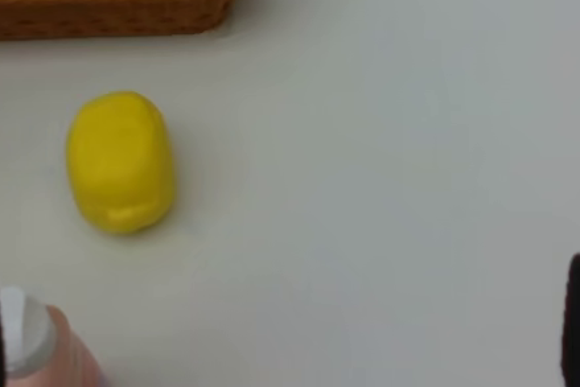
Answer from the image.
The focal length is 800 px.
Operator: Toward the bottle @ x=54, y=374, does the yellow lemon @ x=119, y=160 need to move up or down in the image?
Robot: Down
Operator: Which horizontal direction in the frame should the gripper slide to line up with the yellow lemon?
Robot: Left
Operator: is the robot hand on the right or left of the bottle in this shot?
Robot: Right
